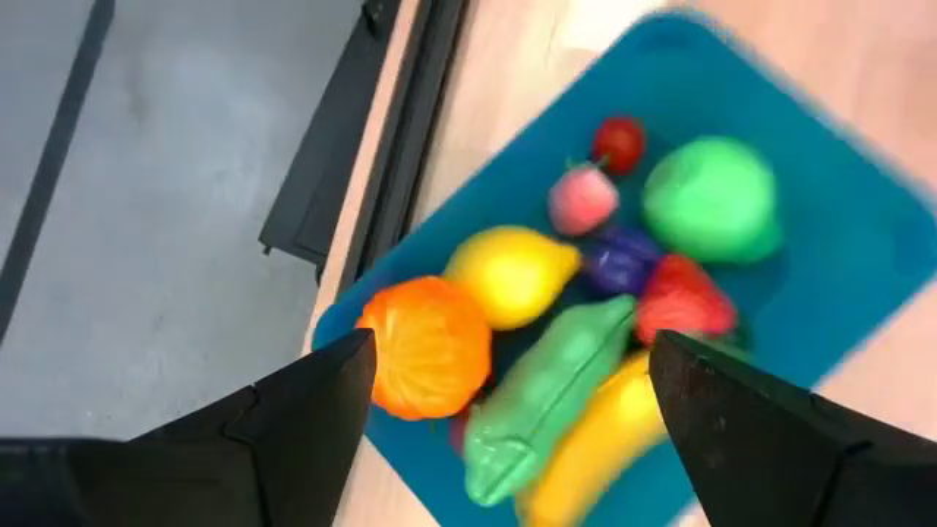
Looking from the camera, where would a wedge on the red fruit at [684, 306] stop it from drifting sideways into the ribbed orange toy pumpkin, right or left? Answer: Left
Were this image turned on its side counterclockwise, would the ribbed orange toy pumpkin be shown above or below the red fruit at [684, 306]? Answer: Below
